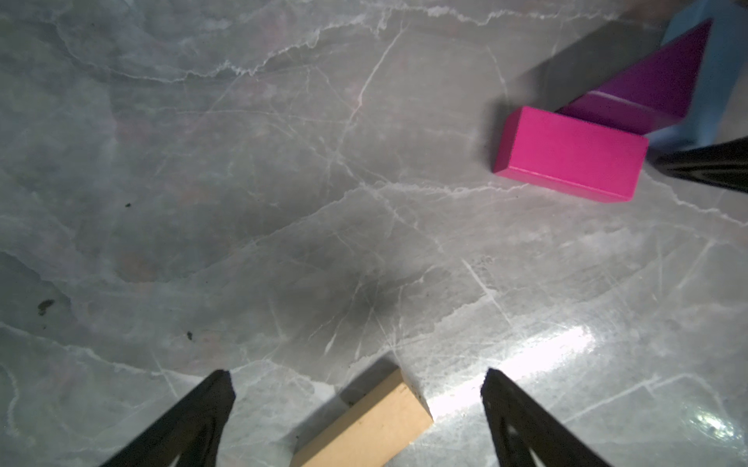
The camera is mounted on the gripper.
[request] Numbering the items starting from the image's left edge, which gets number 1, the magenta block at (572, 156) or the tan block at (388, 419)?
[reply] The tan block
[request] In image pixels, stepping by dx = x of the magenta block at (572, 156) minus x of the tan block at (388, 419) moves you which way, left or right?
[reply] Right
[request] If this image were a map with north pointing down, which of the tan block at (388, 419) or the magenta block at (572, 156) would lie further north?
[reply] The tan block
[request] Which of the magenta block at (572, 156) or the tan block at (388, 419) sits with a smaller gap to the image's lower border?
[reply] The tan block
